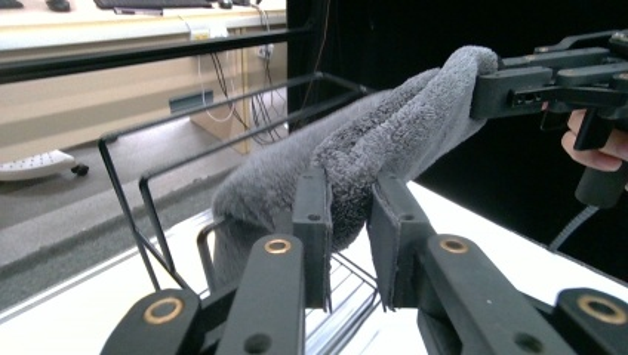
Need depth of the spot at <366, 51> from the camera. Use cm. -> 146cm
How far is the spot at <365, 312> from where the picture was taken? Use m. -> 0.40m
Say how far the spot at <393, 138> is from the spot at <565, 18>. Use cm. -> 116cm
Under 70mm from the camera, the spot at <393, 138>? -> No
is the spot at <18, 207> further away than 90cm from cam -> Yes
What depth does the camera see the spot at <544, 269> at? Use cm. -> 47cm
